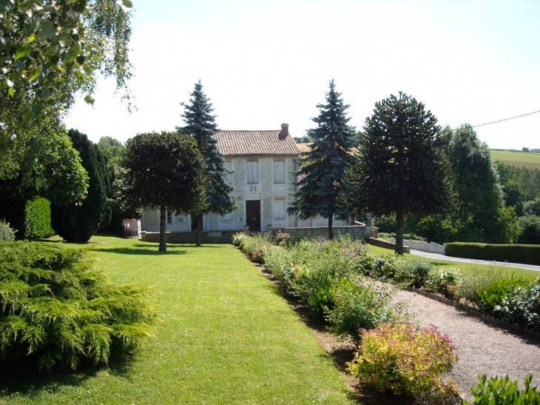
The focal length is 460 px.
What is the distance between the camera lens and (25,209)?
771 inches

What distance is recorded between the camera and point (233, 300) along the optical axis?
32.2 feet

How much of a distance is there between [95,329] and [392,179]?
19.8m

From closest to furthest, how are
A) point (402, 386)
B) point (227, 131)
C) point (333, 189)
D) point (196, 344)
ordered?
point (402, 386)
point (196, 344)
point (333, 189)
point (227, 131)

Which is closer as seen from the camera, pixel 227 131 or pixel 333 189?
pixel 333 189

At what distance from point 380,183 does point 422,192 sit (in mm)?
2172

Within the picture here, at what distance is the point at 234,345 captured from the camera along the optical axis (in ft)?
22.5

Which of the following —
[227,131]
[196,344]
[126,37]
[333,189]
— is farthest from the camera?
[227,131]

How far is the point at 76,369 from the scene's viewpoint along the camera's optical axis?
550 cm

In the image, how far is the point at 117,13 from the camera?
1023cm

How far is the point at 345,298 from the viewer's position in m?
7.32

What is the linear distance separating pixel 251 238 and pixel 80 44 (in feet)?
68.5

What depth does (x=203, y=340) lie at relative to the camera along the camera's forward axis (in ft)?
22.8

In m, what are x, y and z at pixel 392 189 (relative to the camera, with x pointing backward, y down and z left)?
(-23.17, -0.64, -6.21)

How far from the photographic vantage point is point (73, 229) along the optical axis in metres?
23.5

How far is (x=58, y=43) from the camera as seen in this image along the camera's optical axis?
12.7 feet

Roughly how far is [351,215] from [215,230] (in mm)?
12802

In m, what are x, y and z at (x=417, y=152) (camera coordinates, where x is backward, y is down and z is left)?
(-23.44, -2.54, -7.57)

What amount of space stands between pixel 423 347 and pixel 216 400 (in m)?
2.49

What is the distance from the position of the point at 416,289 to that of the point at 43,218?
17.1 meters

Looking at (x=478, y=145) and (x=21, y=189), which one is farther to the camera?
(x=478, y=145)

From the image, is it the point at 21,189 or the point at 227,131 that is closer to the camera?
the point at 21,189

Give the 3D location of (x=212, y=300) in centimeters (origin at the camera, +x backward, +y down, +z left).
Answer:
(-960, 207, 120)
